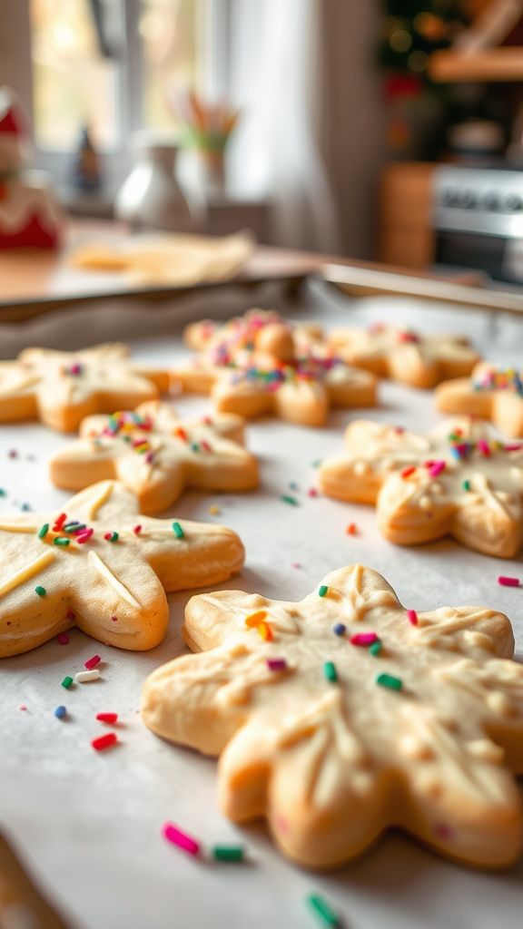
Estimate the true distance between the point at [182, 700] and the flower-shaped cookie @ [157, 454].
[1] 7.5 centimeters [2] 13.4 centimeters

[2]

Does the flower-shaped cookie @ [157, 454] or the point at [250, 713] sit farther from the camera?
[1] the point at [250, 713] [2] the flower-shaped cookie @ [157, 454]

[2]

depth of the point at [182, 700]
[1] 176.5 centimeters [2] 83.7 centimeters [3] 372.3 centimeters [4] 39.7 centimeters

[4]

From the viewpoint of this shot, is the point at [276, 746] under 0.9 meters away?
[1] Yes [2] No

[1]

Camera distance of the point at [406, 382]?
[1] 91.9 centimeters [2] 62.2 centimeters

[2]

